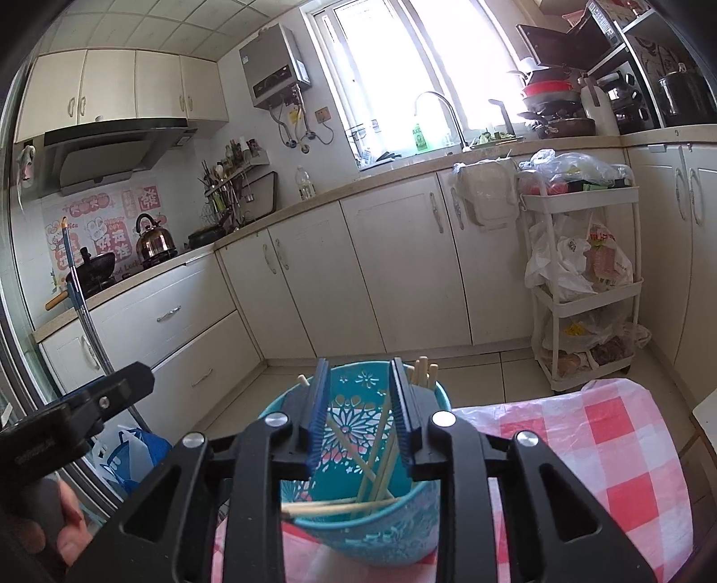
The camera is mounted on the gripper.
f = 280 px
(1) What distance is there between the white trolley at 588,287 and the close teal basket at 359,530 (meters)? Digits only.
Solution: 0.807
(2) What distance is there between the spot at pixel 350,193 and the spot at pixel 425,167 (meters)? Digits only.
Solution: 0.289
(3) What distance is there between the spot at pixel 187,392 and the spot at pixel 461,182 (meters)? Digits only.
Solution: 1.352
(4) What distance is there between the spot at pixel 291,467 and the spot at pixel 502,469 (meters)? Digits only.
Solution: 0.062
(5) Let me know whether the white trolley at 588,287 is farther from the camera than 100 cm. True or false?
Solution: false
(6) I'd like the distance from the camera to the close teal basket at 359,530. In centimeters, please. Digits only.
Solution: 8.9
